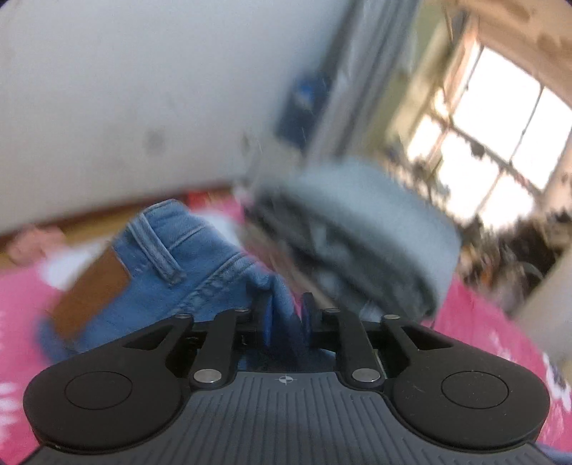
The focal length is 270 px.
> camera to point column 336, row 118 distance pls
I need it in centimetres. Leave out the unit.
125.4
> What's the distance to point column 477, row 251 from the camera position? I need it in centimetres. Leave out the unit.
184.7
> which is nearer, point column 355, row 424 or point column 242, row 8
point column 355, row 424
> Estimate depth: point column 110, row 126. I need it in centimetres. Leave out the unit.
71.9
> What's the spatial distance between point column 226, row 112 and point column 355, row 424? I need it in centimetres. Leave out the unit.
123.0
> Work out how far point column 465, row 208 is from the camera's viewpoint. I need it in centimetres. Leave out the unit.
270.0
